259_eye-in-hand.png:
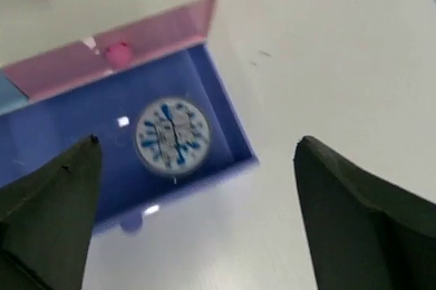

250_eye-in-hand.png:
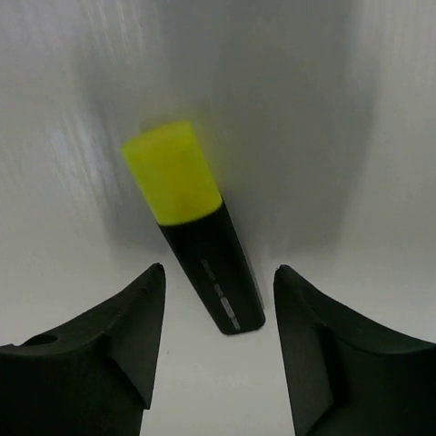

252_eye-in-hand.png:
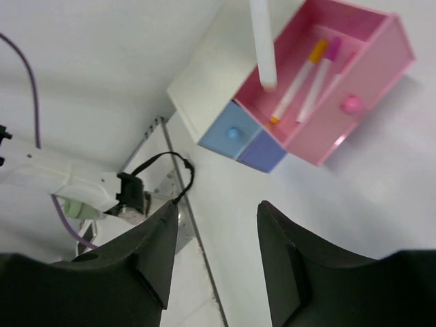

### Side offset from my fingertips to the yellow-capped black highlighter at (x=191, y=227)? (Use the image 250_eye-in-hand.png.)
left 0.9 cm

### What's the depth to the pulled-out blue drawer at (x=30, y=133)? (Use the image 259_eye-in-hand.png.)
41.3 cm

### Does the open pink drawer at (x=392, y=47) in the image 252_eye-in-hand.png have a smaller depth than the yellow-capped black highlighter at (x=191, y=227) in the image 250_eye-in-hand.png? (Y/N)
N

